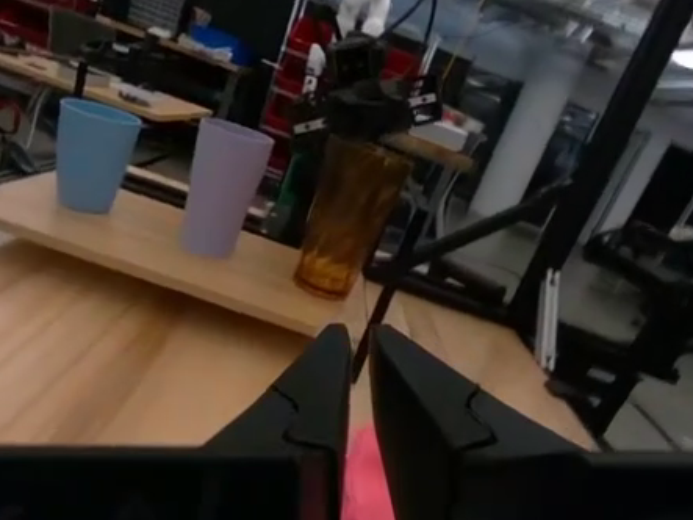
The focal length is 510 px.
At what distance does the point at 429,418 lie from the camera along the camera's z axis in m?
0.068

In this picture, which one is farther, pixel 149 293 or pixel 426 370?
pixel 149 293

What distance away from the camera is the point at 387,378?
0.089m

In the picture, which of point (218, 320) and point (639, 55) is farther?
point (639, 55)

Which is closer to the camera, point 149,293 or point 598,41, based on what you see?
point 149,293

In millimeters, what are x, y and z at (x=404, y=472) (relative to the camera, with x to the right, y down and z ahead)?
(9, 34, 82)

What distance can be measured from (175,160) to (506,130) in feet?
9.984

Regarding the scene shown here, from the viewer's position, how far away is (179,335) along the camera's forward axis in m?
0.433

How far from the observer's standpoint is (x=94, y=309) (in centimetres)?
42.5

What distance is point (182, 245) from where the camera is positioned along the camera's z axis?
1.732ft

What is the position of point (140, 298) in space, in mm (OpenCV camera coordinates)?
(-195, 36, 467)

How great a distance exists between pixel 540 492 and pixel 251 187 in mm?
494

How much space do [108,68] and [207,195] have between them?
2.262m

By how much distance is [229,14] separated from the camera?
4.390m

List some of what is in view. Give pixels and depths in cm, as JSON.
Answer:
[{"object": "cups", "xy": [224, 182], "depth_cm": 49.6}]

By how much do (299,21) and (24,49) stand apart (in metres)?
2.550

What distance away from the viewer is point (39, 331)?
37.4 cm

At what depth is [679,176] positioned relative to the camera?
189.91 inches
